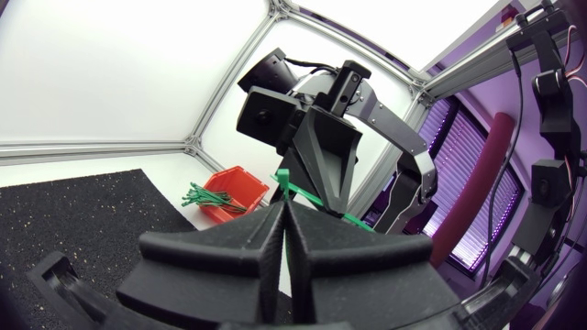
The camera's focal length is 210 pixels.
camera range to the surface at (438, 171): 2.128 m
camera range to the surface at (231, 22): 0.657 m
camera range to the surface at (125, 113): 0.491 m
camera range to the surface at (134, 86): 0.472 m
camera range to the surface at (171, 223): 0.428 m
